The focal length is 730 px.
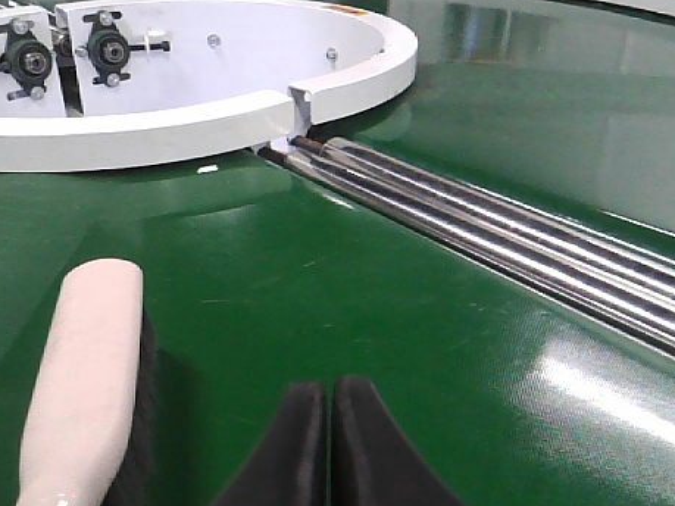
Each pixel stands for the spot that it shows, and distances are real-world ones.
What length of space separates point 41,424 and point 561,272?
1.059 feet

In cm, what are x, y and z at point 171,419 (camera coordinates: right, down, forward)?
(-7.8, 7.9, 34.4)

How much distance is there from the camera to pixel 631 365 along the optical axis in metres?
0.379

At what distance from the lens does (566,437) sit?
0.333 metres

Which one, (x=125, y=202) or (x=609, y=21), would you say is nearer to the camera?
(x=125, y=202)

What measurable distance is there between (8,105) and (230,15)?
33.9 centimetres

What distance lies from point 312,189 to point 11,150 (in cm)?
24.0

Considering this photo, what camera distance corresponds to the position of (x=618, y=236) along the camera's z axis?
50.9 cm

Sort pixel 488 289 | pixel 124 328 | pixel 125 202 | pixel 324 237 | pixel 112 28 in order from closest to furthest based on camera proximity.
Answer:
pixel 124 328 → pixel 488 289 → pixel 324 237 → pixel 125 202 → pixel 112 28

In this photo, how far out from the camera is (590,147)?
0.659m

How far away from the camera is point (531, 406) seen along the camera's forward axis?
35.0cm

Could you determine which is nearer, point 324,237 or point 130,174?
point 324,237

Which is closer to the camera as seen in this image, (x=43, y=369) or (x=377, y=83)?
(x=43, y=369)

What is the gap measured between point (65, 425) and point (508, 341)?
23.5 cm

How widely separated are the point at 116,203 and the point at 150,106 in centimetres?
61.6

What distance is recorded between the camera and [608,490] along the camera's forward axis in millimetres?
307

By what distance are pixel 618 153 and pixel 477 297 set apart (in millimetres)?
289

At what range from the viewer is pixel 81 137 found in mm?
572

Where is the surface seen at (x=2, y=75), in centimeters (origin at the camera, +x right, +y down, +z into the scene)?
(-44.2, -23.4, 96.1)

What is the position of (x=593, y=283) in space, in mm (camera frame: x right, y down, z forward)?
(157, 19, 451)

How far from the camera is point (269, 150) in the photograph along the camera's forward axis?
25.62 inches

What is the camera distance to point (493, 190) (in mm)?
577

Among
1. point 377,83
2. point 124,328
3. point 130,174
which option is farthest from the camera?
point 377,83
